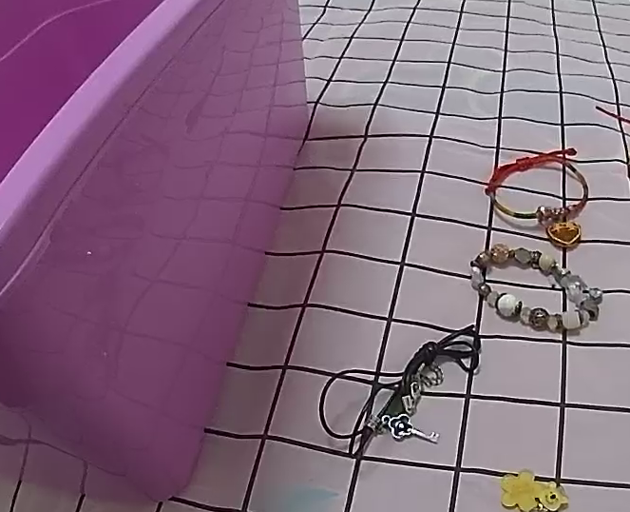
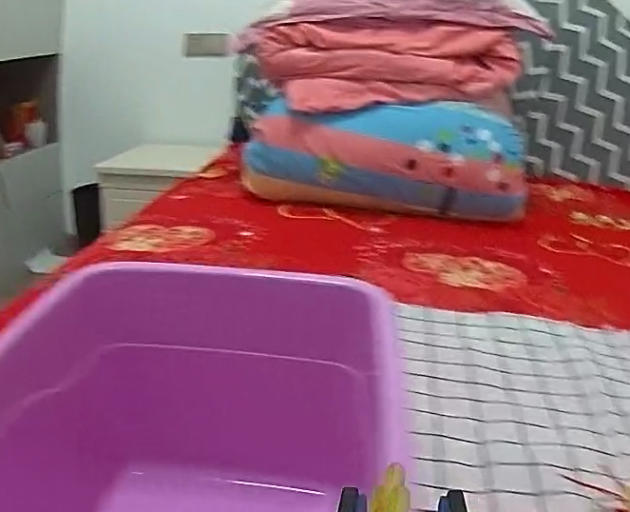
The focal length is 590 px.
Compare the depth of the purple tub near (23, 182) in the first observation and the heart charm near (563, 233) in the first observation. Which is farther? the heart charm
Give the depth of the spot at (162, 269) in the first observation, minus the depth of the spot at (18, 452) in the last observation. -108mm
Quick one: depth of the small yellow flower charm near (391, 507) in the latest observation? approximately 123mm
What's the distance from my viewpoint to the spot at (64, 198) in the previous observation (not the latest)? approximately 137mm
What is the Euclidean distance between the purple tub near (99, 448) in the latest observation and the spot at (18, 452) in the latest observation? approximately 119mm
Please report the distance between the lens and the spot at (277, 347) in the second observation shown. approximately 455mm
